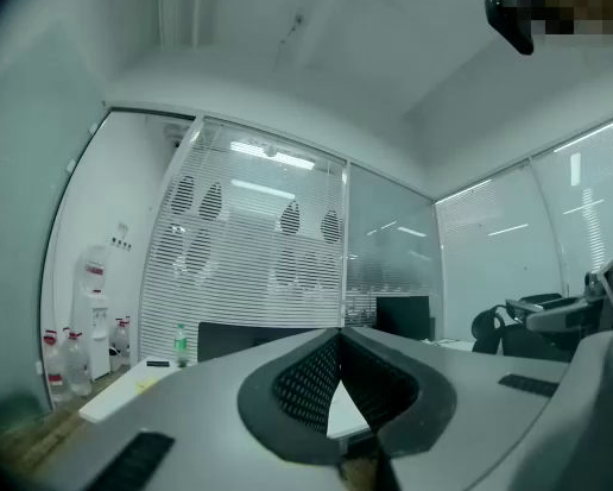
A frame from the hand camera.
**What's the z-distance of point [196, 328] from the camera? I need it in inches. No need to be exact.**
35

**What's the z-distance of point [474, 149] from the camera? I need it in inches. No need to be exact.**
50

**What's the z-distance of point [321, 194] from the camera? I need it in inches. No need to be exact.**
52

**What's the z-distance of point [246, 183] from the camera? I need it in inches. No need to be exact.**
46

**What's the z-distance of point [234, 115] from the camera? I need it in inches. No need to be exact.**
46

